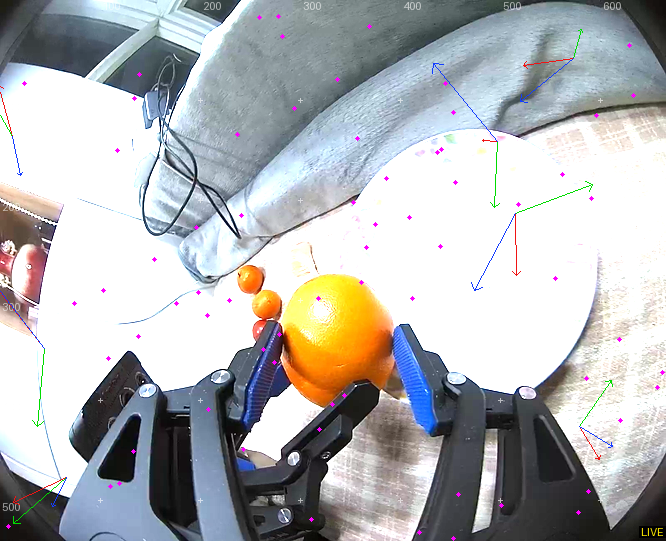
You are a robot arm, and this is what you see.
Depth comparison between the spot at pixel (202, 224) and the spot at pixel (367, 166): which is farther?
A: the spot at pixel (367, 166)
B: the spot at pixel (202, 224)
B
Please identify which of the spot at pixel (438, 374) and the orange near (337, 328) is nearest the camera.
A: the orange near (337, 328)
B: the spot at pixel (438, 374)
B
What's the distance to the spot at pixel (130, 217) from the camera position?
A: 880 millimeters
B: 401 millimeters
B
